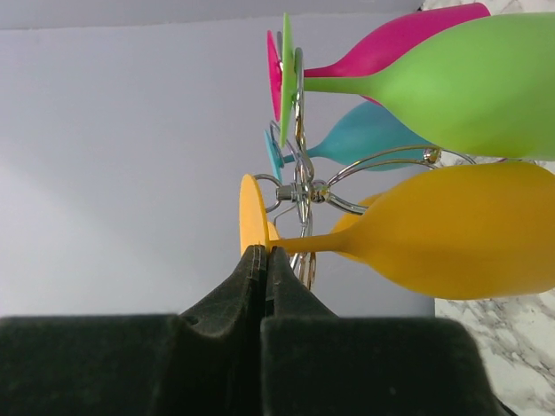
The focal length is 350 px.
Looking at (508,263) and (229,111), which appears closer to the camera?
(508,263)

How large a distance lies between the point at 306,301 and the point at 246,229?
0.109 meters

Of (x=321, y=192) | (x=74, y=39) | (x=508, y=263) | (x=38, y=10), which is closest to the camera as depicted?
(x=508, y=263)

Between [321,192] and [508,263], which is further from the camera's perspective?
[321,192]

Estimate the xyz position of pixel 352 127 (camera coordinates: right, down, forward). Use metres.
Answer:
(0.077, -0.083, 0.357)

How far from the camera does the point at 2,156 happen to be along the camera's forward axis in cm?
69.2

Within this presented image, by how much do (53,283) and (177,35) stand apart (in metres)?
0.564

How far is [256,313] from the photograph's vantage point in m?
0.083

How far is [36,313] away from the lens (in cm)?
70.7

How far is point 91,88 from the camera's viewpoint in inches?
27.58

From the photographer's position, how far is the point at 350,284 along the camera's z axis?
0.750 m

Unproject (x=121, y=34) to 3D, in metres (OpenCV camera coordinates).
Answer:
(-0.316, -0.352, 0.702)

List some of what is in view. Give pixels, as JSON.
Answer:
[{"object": "green glass", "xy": [458, 83]}, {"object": "cyan glass", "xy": [377, 137]}, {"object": "magenta glass", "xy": [404, 35]}, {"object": "orange wine glass", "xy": [475, 230]}]

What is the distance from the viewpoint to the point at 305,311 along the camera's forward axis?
78 mm

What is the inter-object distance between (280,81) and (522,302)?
17.96 inches

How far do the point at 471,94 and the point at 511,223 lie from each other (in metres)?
0.070

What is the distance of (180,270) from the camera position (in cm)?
72.3

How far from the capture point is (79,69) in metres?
0.698
